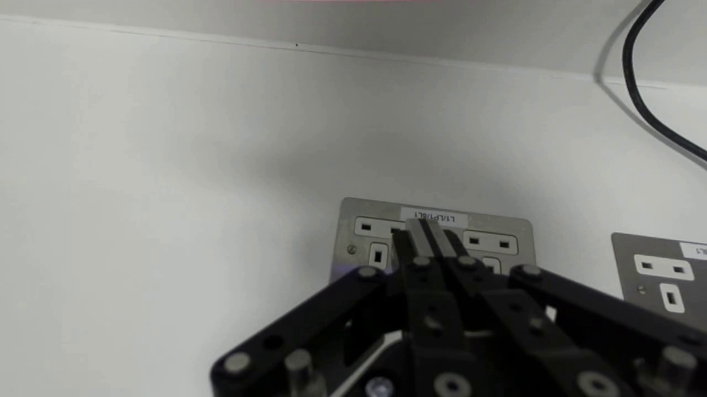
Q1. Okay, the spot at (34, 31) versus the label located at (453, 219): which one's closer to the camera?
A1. the label located at (453, 219)

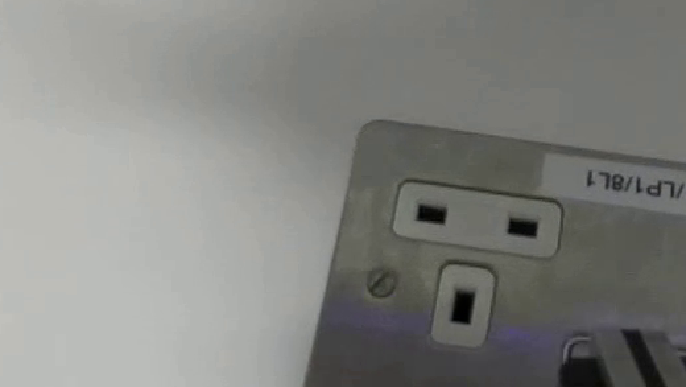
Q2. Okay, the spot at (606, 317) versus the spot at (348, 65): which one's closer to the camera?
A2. the spot at (606, 317)

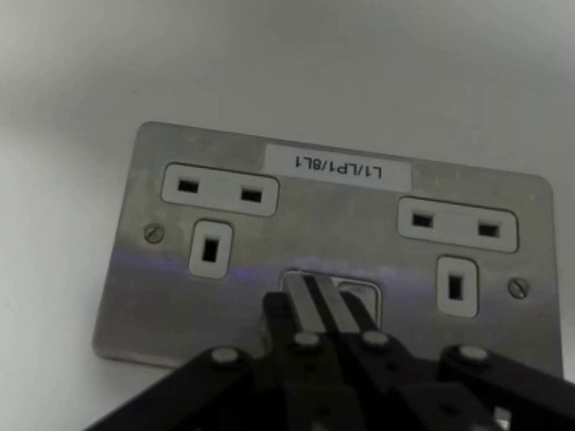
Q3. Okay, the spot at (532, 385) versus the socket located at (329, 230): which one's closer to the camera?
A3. the spot at (532, 385)

